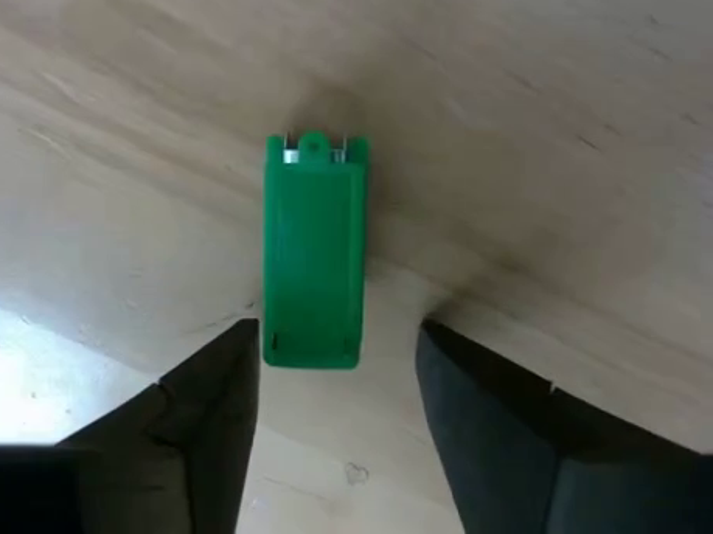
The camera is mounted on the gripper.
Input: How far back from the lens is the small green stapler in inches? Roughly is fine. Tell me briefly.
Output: It's about 3 in away.
